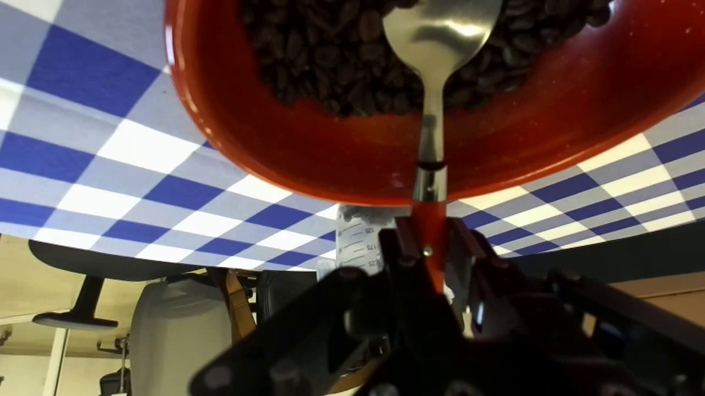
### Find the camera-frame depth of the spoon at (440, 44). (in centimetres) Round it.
14 centimetres

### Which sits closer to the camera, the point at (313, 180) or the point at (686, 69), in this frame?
the point at (686, 69)

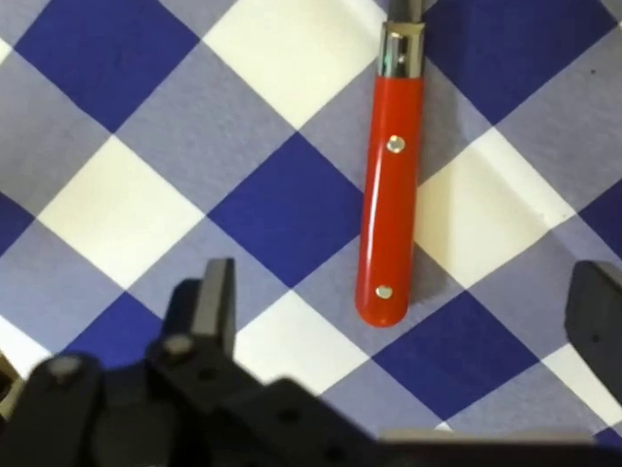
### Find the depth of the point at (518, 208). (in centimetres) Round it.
22 centimetres

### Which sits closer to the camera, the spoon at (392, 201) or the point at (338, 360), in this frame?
the spoon at (392, 201)

